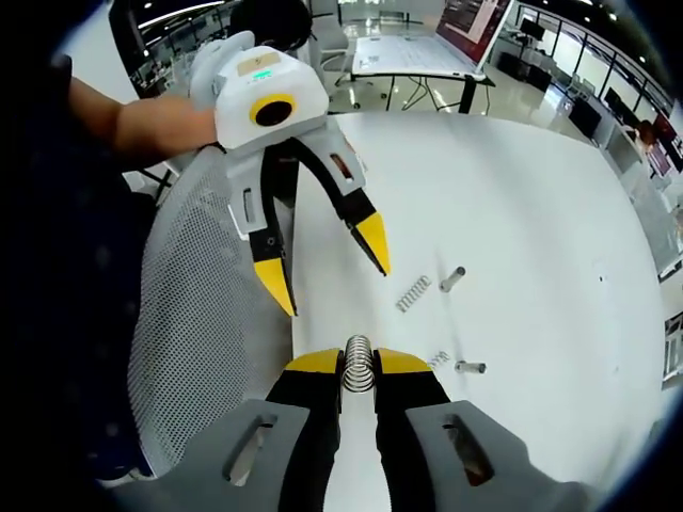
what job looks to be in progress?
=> Someone seems to be using handheld grippers to pick up and handle small metal springs and pins, perhaps to assemble them.
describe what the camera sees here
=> A gripper with yellow-tipped jaws holds a coil over a white table with a few small metal parts on it, while a second similar gripper is held nearby in an office-like room.
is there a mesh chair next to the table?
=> Yes, a grey one.
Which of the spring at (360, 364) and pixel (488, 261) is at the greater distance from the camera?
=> pixel (488, 261)
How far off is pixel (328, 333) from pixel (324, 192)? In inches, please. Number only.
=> 9
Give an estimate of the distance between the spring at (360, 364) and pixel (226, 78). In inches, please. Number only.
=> 7
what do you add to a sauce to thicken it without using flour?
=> Cornstarch mixed with cold water.
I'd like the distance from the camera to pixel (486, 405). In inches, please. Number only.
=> 8
